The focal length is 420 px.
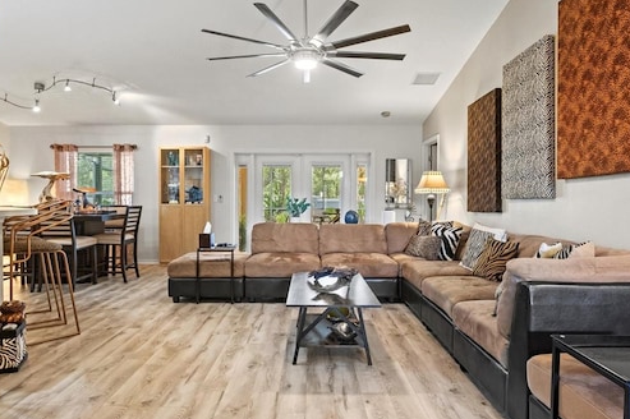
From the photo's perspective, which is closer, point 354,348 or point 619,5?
point 619,5

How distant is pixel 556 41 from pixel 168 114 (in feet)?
17.8

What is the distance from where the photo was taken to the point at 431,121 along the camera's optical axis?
6.82m

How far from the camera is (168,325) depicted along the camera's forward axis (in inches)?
148

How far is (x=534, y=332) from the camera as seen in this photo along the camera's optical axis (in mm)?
1884

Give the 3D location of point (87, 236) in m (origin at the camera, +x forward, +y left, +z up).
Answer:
(5.47, 3.02, -0.36)

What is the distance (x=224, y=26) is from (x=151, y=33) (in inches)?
31.7

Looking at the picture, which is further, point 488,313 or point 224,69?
point 224,69

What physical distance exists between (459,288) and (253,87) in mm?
3956

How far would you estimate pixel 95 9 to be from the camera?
12.8 ft

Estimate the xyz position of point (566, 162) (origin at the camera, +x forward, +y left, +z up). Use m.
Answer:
(3.19, -1.85, 0.34)

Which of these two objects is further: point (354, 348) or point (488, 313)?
point (354, 348)

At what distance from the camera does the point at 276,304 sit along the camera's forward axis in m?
4.61

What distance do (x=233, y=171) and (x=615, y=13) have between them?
18.8 feet

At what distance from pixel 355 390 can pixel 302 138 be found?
5385mm

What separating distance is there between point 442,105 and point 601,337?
4.91 m

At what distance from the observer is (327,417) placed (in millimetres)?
2178

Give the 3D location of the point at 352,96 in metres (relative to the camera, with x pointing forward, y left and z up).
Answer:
(6.15, -0.53, 1.64)

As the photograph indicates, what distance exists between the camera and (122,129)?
7229 millimetres

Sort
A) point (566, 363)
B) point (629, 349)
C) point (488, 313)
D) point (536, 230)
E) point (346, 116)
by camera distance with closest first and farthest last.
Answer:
point (629, 349) → point (566, 363) → point (488, 313) → point (536, 230) → point (346, 116)

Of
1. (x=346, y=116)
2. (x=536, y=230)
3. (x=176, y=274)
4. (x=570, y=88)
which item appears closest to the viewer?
(x=570, y=88)

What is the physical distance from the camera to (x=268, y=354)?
10.1 feet

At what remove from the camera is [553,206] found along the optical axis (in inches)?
136
